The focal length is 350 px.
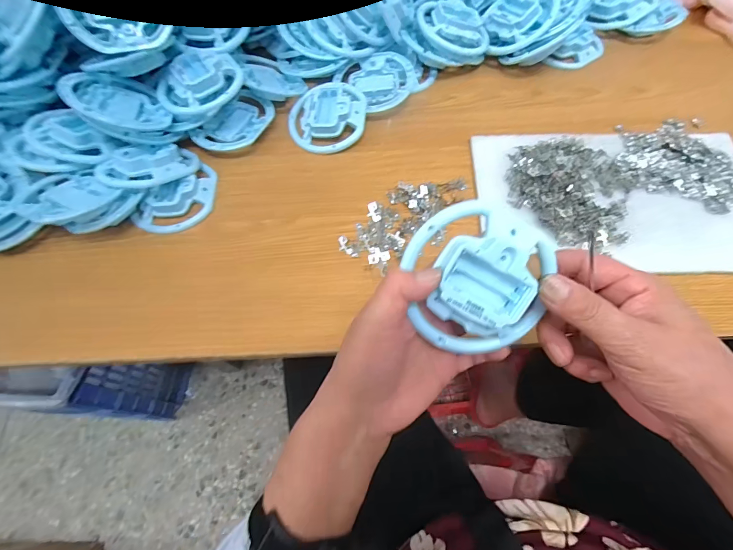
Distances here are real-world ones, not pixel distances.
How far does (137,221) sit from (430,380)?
0.363 meters

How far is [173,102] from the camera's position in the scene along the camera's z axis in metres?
0.424

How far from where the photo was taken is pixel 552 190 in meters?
0.373

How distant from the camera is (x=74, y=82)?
379mm

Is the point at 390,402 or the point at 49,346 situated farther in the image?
the point at 49,346

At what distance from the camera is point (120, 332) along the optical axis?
0.363 metres

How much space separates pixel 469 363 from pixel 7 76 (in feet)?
1.798

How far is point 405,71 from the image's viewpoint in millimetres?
467

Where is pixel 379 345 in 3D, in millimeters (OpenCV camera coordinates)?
(8, 44, 219)

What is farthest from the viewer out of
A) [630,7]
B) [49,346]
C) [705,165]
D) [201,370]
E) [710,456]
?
[201,370]

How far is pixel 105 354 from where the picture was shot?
343 mm

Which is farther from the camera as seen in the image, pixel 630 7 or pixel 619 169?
pixel 630 7

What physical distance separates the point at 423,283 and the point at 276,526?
0.613 ft

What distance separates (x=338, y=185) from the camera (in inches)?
16.64

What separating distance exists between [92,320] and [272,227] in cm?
21.2

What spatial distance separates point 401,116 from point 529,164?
175mm

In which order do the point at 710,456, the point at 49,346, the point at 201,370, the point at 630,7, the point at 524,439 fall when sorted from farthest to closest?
the point at 201,370
the point at 524,439
the point at 630,7
the point at 49,346
the point at 710,456

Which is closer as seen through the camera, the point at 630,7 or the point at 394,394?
the point at 394,394

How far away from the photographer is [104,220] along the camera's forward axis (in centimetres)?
36.8

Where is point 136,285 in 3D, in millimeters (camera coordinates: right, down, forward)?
(-251, 11, 386)

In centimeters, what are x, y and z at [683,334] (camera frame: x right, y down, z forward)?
(17.3, 3.2, 19.3)

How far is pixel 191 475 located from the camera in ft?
3.254

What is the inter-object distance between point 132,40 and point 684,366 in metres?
0.550
